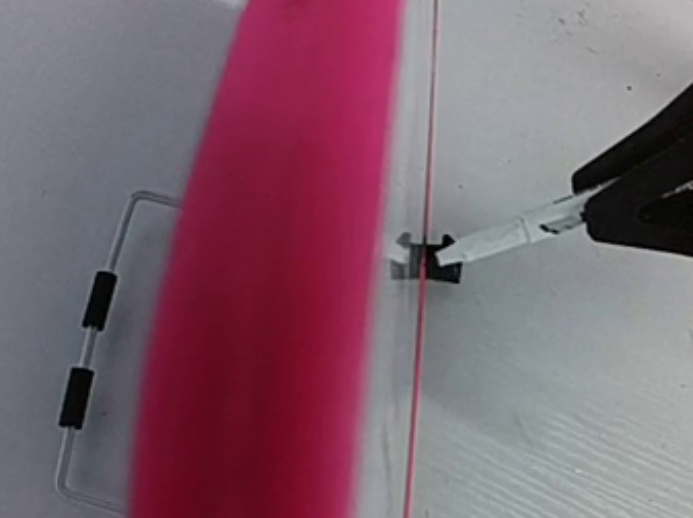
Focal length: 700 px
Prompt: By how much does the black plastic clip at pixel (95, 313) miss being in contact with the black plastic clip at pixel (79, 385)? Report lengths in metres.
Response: About 0.022 m.

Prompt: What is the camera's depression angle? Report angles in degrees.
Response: About 57°.

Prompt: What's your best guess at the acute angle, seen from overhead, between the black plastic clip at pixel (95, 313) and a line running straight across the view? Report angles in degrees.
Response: About 82°.

